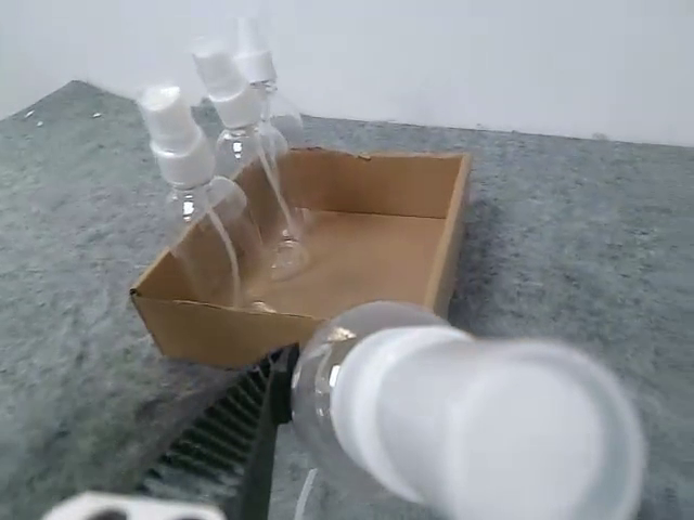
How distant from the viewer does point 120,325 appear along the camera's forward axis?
0.984ft

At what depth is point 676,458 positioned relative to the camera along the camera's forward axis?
20.4cm

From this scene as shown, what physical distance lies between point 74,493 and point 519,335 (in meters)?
0.23

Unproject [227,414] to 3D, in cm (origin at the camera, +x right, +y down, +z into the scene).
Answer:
(-2.6, 3.1, 9.7)

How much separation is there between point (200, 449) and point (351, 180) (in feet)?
0.90

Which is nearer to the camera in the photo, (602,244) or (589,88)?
(602,244)

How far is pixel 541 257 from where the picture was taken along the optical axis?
0.30 meters

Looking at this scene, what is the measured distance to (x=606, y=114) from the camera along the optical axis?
39.6cm

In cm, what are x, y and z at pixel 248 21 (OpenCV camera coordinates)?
(-10.6, -23.4, 47.9)

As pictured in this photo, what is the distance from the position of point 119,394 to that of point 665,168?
0.39 metres

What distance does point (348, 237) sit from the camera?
1.124 feet

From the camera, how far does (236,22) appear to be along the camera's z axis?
0.48m

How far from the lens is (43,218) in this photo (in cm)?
41.2

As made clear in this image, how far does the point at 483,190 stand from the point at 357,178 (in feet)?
0.32

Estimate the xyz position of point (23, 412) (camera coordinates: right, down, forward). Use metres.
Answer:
(-0.176, 0.080, 0.258)

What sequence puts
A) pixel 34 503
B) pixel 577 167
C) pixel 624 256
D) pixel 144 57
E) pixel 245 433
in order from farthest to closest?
pixel 144 57
pixel 577 167
pixel 624 256
pixel 34 503
pixel 245 433

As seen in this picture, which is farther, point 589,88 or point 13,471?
point 589,88

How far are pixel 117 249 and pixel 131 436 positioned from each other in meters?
0.17

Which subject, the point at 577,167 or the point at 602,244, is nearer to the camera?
the point at 602,244

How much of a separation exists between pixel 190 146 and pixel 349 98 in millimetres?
314

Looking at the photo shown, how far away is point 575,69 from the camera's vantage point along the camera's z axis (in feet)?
1.26

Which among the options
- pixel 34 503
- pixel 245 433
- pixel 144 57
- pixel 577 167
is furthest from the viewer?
pixel 144 57

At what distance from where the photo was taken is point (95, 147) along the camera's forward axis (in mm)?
513
